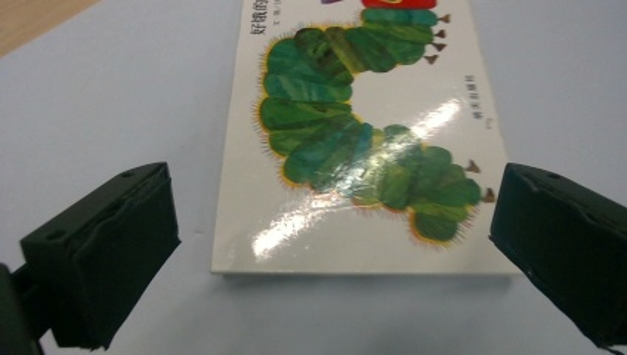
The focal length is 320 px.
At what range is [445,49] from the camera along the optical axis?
0.558 ft

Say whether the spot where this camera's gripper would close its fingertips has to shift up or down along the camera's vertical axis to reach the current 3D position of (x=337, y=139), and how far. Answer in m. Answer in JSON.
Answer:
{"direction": "up", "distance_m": 0.025}

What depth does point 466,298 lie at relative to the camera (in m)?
0.137

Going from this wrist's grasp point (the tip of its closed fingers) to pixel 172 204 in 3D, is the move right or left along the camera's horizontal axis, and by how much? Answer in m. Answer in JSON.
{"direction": "left", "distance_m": 0.045}

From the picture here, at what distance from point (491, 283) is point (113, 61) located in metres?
0.232

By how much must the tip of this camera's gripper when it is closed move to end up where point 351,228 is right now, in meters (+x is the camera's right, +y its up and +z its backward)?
(0.006, -0.014, -0.023)

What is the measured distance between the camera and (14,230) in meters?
0.156

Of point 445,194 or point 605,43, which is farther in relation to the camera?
point 605,43

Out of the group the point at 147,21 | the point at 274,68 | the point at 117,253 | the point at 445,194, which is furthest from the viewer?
the point at 147,21

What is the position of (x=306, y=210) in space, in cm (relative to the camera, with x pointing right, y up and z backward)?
(-0.3, -1.4, -13.9)

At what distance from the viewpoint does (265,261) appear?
0.133 m

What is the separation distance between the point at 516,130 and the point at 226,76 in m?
0.157

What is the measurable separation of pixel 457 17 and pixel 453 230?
122 mm

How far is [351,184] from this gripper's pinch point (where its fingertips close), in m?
0.031

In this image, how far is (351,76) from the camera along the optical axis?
6.48 inches

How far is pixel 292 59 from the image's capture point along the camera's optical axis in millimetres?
169

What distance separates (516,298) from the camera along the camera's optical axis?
5.35 inches

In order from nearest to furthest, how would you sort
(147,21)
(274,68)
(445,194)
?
(445,194) → (274,68) → (147,21)

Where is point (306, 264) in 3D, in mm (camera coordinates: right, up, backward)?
(-3, -35, -132)

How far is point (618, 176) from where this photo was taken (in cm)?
15.2

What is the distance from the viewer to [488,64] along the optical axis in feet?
0.576

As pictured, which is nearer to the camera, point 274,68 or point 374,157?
point 374,157

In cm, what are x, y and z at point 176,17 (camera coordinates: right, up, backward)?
(-8.5, 10.0, -19.8)

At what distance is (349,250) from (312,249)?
15mm

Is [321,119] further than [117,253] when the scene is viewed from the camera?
Yes
